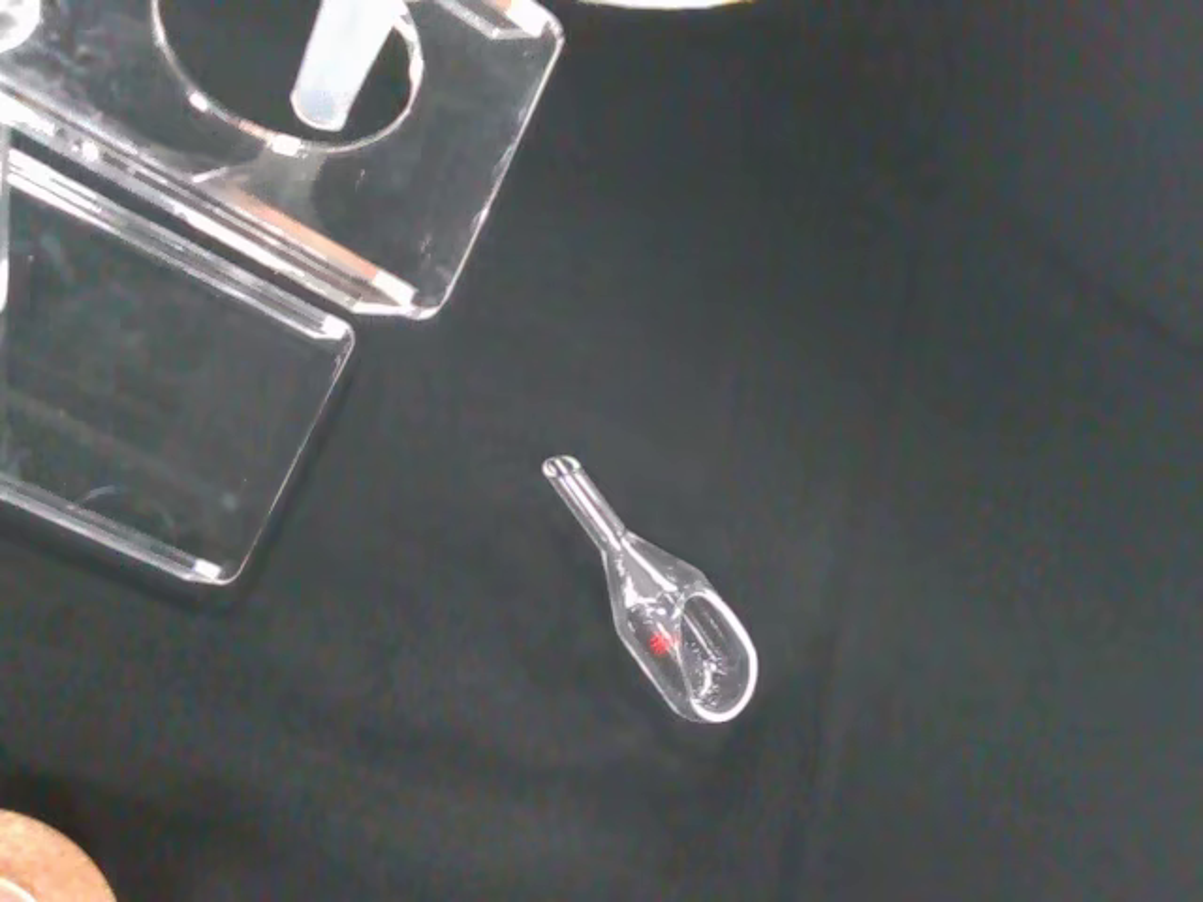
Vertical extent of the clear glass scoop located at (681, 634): 0.020 meters.
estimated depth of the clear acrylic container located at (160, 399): 0.351 meters.
